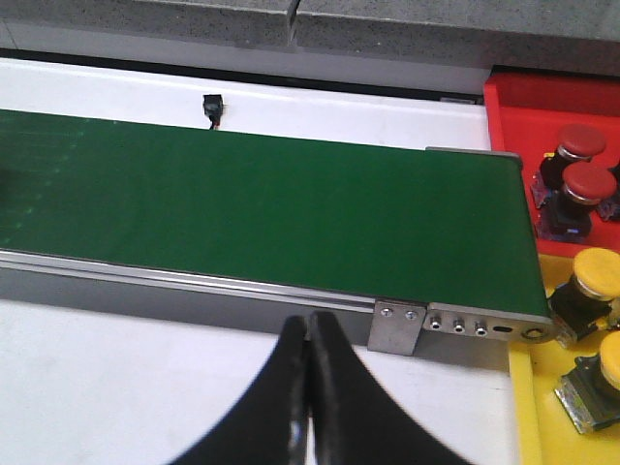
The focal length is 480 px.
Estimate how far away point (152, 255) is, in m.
0.332
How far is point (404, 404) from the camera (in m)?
0.335
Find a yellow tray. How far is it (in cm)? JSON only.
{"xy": [549, 441], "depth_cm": 31.6}
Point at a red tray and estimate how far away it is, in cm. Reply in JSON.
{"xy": [528, 106], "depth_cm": 53.9}
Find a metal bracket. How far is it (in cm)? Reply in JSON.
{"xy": [397, 324], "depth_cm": 32.5}
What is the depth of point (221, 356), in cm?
35.9
